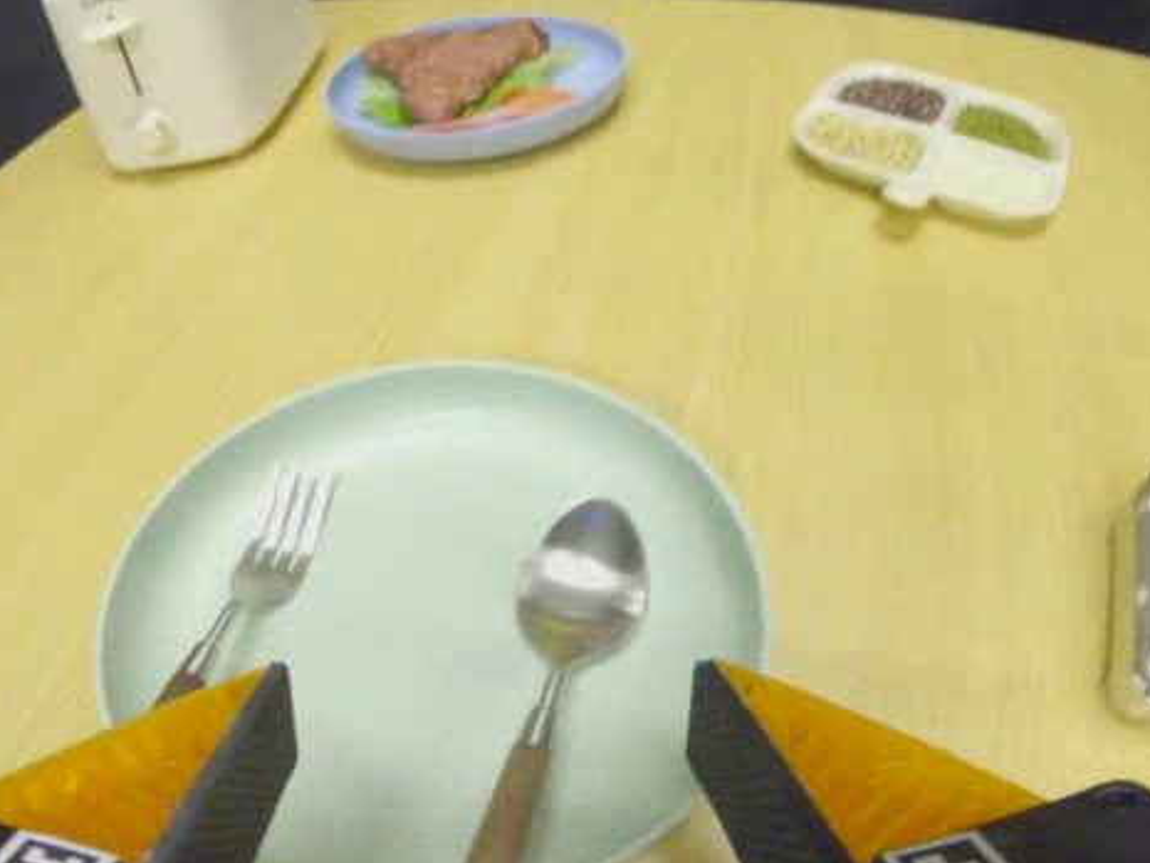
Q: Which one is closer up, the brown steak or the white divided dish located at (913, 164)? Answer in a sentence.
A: Between the brown steak and the white divided dish located at (913, 164), the lens is nearest to the white divided dish.
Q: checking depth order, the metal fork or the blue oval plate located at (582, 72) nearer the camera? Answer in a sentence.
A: Of the metal fork and the blue oval plate located at (582, 72), the shallower in depth is the metal fork.
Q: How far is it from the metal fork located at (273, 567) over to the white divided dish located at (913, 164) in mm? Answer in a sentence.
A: The metal fork located at (273, 567) and the white divided dish located at (913, 164) sit about 395 millimeters from each other.
